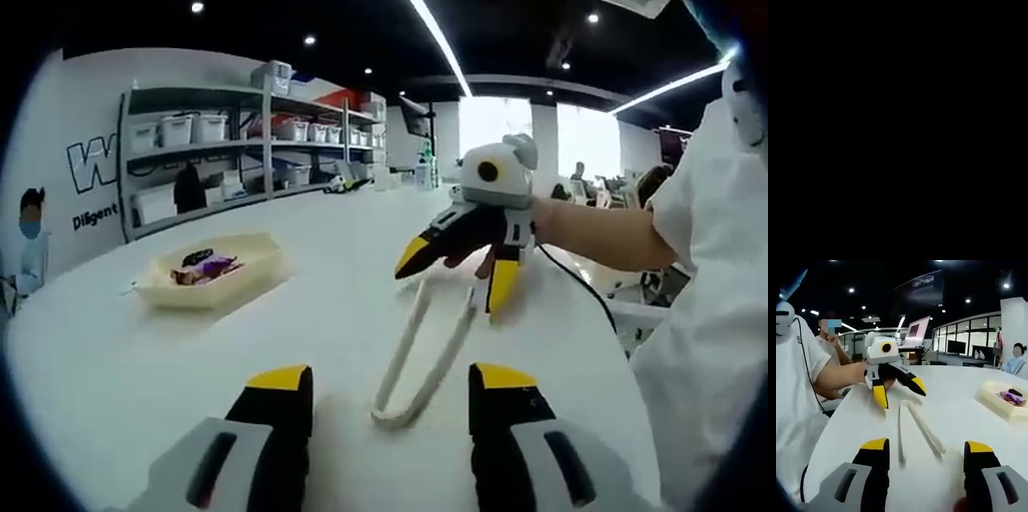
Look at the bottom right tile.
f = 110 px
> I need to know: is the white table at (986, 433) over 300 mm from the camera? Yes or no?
no
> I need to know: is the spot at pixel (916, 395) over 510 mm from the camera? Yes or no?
no
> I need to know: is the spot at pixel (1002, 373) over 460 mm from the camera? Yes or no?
yes
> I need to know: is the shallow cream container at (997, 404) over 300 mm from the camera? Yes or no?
no
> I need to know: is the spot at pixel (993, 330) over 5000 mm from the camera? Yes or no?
no
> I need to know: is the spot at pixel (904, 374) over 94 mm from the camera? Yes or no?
yes
